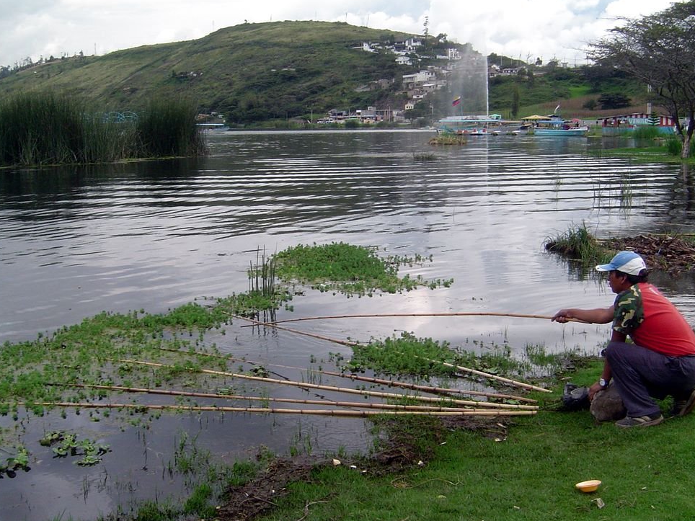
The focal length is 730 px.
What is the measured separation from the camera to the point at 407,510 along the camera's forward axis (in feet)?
18.8

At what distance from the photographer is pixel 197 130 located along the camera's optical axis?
5624 centimetres

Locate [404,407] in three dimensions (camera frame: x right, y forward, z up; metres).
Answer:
(0.63, 8.10, -1.63)

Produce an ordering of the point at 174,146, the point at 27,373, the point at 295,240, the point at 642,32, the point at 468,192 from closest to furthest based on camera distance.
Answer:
the point at 27,373, the point at 295,240, the point at 468,192, the point at 642,32, the point at 174,146

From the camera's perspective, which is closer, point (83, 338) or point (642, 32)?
point (83, 338)

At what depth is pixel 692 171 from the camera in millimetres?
37552

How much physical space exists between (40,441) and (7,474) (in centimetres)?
69

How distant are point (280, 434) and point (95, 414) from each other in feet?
7.56

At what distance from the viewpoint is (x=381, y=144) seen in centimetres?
7614

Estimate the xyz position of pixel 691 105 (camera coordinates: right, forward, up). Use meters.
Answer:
(18.91, 40.21, 8.52)

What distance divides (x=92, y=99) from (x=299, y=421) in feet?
184

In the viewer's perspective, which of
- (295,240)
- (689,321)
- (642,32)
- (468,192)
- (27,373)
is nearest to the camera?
(27,373)

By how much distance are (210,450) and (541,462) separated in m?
3.32

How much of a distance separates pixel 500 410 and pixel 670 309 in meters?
2.05

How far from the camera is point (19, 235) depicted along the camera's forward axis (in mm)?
21792

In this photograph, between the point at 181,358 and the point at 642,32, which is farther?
the point at 642,32

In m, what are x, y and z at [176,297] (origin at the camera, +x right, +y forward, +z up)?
(-3.28, 14.01, -0.72)

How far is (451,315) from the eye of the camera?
477 inches

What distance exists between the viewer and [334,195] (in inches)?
1213

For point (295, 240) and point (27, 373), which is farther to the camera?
point (295, 240)

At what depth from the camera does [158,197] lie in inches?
1220

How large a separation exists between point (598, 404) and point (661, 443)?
0.94m

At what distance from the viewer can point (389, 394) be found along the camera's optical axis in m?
8.52
